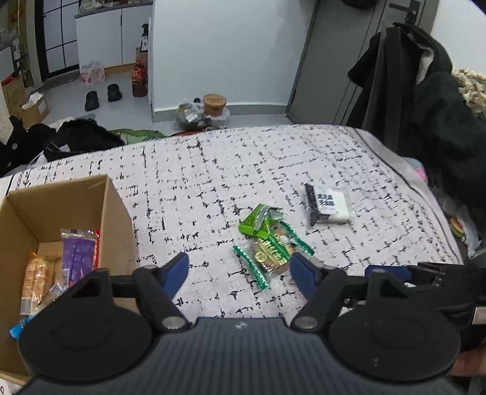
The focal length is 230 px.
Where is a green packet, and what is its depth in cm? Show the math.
Pixel: (264, 215)
Edges: (250, 235), (272, 206)
Span in pixels = √((272 - 250)² + (235 - 206)²) = 36 px
True span ≈ 4.6 cm
Distance = focal length · true span / span in pixels = 230 · 4.6 / 36 = 29.4 cm
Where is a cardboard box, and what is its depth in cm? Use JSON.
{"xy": [46, 202], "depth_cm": 18.9}
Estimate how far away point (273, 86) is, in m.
1.370
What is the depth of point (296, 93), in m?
1.401
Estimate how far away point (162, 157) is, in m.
0.365
